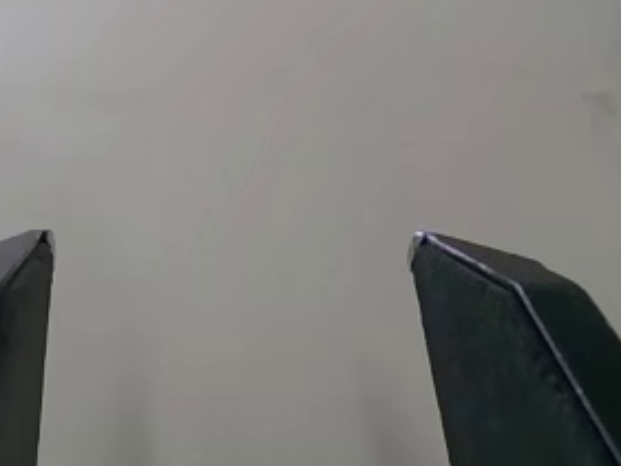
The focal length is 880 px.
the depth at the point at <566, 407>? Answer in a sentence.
The camera is separated from the point at <566, 407> by 2.8 inches.
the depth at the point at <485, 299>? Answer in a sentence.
The camera is separated from the point at <485, 299> by 3.5 inches.
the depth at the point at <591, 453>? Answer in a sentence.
The camera is separated from the point at <591, 453> by 2.7 inches.
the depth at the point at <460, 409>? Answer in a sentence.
The camera is separated from the point at <460, 409> by 3.7 inches.
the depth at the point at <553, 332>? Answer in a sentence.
The camera is separated from the point at <553, 332> by 3.0 inches.
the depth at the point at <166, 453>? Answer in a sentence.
The camera is separated from the point at <166, 453> by 5.0 inches.
